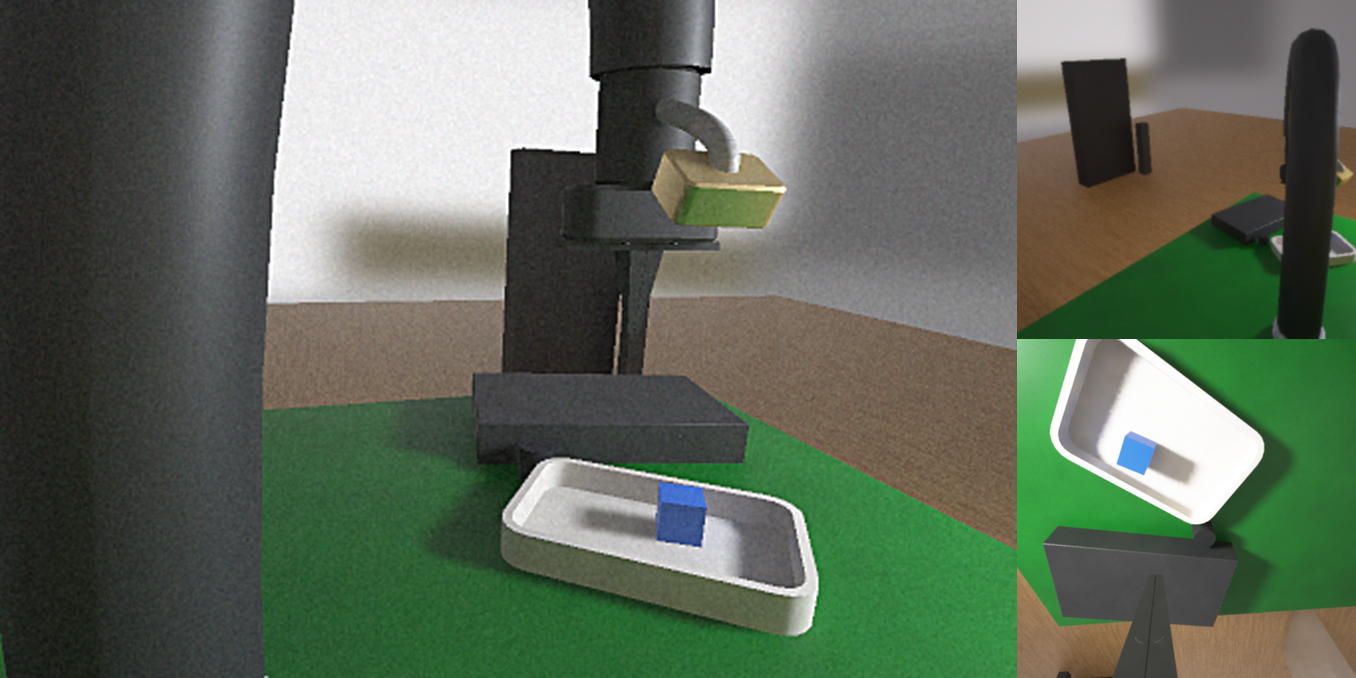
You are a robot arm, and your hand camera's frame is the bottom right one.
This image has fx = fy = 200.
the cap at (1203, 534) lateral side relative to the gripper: Right
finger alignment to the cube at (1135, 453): Left: 23 mm, up: 49 mm
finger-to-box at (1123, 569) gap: 147 mm
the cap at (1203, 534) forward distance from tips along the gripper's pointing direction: 105 mm
